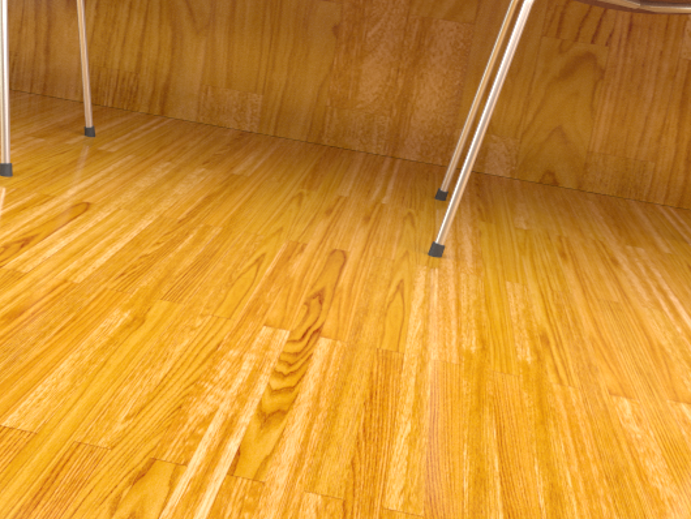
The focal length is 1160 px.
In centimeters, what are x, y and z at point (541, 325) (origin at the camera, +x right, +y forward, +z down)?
(21, 124, 7)

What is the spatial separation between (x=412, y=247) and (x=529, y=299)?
7.8 inches

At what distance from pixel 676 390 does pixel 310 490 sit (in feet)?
1.53

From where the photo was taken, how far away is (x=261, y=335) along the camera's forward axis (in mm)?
1056

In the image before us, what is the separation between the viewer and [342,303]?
3.91 feet

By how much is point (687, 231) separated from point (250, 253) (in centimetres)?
86

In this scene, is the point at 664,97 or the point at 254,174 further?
the point at 664,97

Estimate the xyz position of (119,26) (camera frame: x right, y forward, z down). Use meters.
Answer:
(-0.42, 2.08, -0.43)

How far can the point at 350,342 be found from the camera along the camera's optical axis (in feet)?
3.54

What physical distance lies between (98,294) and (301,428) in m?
0.31

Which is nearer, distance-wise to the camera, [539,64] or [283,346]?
[283,346]

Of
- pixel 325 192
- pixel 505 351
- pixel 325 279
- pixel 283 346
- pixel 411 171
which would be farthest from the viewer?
pixel 411 171

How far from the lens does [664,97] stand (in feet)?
6.65

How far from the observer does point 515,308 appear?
4.21 feet

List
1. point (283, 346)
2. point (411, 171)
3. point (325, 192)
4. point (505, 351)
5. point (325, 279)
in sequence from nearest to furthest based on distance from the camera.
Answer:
point (283, 346) → point (505, 351) → point (325, 279) → point (325, 192) → point (411, 171)

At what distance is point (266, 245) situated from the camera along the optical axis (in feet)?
4.46

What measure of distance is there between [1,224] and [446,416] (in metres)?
0.58

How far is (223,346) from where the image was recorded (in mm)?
1013

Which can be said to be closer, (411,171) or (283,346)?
(283,346)

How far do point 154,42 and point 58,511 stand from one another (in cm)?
151

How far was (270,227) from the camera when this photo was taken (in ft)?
4.75

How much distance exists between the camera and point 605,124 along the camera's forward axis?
2.05 metres

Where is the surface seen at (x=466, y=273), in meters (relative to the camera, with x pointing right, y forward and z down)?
(0.14, 1.39, 0.02)
